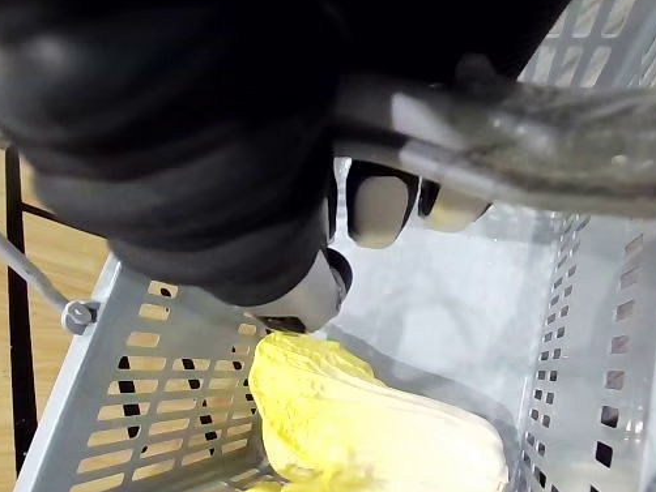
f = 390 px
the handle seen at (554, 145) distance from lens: 6.3 centimeters
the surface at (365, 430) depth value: 29.7 centimeters
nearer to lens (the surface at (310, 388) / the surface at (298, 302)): The surface at (298, 302)
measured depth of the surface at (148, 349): 25.3 centimeters
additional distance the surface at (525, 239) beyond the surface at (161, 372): 8.2 centimeters
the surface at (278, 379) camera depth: 32.6 centimeters
